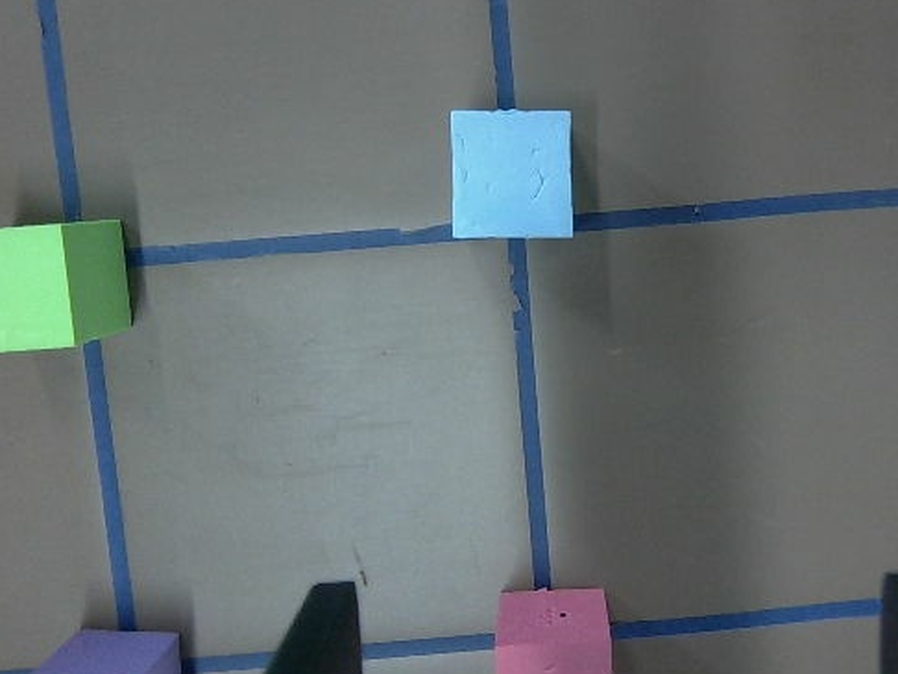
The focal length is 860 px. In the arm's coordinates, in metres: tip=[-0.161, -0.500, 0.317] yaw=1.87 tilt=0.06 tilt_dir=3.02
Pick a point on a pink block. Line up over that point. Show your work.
Pink block: at (555, 656)
Going straight down, the gripper lands at: (560, 359)
Error right in the picture ≈ -0.007 m
Error up in the picture ≈ -0.145 m
Picture right, in the arm's axes = (cos(yaw), sin(yaw)) = (cos(1.87), sin(1.87)) = (-0.295, 0.956)
Picture up, in the arm's axes = (-sin(yaw), cos(yaw)) = (-0.956, -0.295)
Move = error right · picture right + error up · picture up = -0.007 · (-0.295, 0.956) + (-0.145) · (-0.956, -0.295) = (0.141, 0.036) m
Target = tip + move = (-0.161, -0.500) + (0.141, 0.036) = (-0.020, -0.464) m
Length of the move = √(0.141² + 0.036²) = 0.146 m
Lined up to begin with (within 0.02 m)? 0.146 ≥ 0.02, so no
